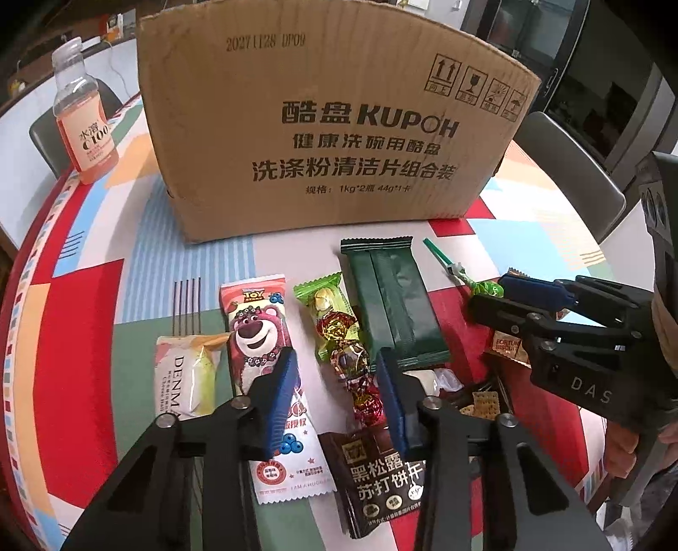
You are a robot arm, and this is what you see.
**Question:** closest to cam between the point at (x=278, y=99) and the point at (x=366, y=395)?
**Answer:** The point at (x=278, y=99).

**Question:** Estimate the distance between the camera and the point at (x=230, y=257). I need it in metres.
**Answer:** 0.164 m.

**Question:** What distance is the point at (x=456, y=335) from the camera at, in metres?
**Answer:** 0.158 m.

**Question:** Now find how far the point at (x=456, y=335) is from the point at (x=208, y=161). I need it in metres.
**Answer:** 0.180 m.

**Question:** Could you estimate how far the point at (x=468, y=340) is from the camera, in metres?
**Answer:** 0.158 m.

**Question:** checking depth order, the point at (x=208, y=161) or the point at (x=517, y=362) nearer the camera?
**Answer:** The point at (x=208, y=161).

**Question:** How far do you reckon the point at (x=230, y=257) is from the point at (x=468, y=340), in metres?
**Answer:** 0.170 m.

